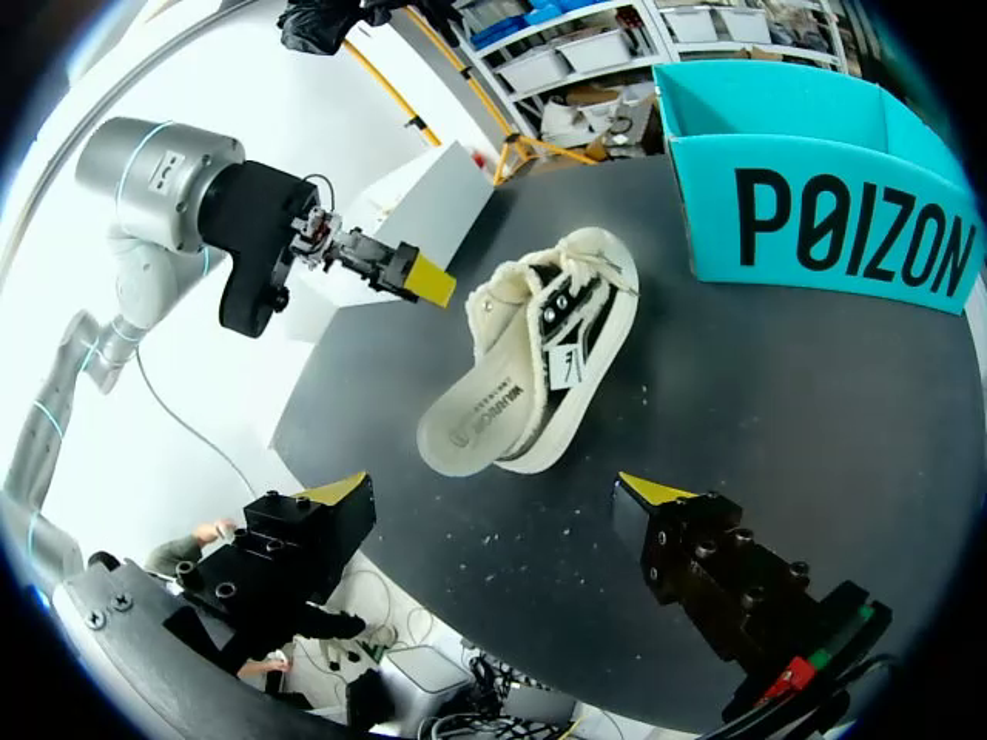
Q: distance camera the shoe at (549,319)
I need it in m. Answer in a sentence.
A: The shoe at (549,319) has a depth from the camera of 0.245 m.
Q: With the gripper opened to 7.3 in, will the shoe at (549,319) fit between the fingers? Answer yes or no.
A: Yes
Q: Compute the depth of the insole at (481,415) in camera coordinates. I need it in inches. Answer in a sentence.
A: From the lens, the insole at (481,415) is about 10.1 in away.
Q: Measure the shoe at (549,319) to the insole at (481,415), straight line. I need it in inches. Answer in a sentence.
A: The direct distance between the shoe at (549,319) and the insole at (481,415) works out to 3.6 in.
